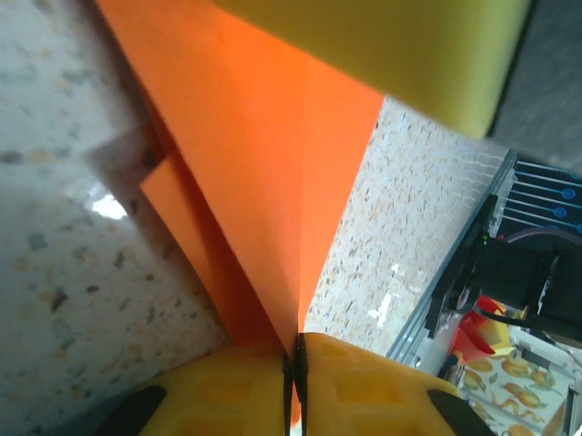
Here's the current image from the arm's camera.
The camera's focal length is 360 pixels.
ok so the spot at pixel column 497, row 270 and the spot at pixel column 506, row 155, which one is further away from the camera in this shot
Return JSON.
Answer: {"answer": "spot at pixel column 506, row 155"}
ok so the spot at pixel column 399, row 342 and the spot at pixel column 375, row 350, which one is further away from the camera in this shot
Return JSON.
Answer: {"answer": "spot at pixel column 399, row 342"}
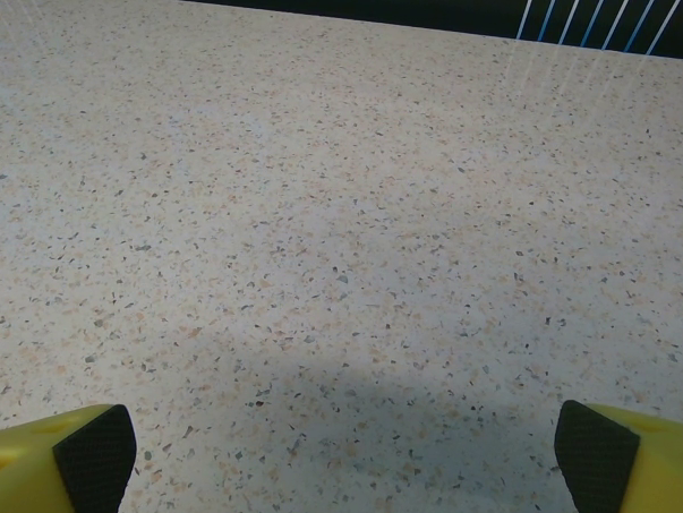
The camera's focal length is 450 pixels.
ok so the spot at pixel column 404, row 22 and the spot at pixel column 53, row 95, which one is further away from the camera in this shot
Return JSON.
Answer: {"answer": "spot at pixel column 404, row 22"}
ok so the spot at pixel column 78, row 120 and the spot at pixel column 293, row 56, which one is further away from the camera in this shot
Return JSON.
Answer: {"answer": "spot at pixel column 293, row 56"}
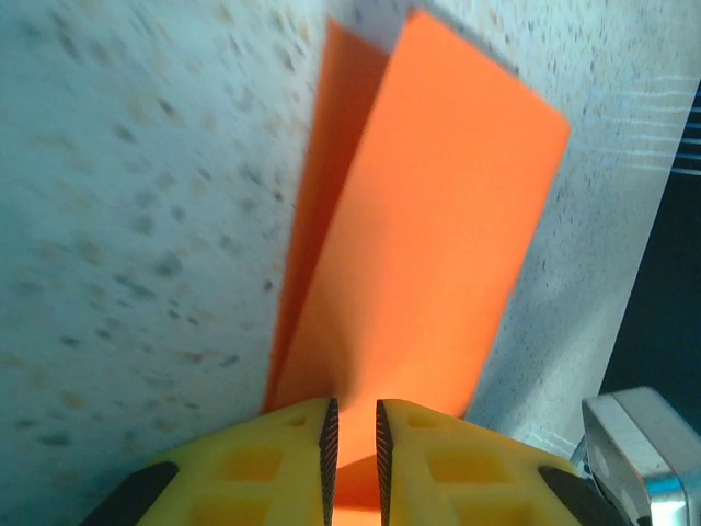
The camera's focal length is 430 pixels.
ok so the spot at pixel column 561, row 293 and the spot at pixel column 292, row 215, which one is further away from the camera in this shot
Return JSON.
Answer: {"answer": "spot at pixel column 561, row 293"}
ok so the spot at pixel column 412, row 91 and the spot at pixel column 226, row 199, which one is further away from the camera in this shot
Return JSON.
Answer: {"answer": "spot at pixel column 412, row 91"}
